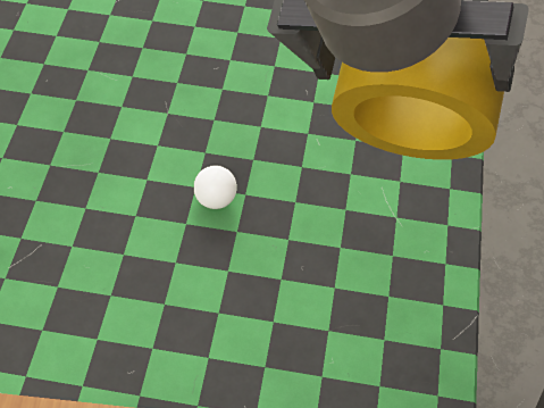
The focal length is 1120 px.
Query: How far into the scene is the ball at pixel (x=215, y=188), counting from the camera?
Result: 842 mm
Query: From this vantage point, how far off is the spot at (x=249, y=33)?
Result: 1014 mm
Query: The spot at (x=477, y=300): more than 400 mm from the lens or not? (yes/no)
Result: yes
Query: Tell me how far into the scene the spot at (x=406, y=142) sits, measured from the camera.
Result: 759 mm
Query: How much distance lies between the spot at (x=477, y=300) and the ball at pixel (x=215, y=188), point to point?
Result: 209 mm
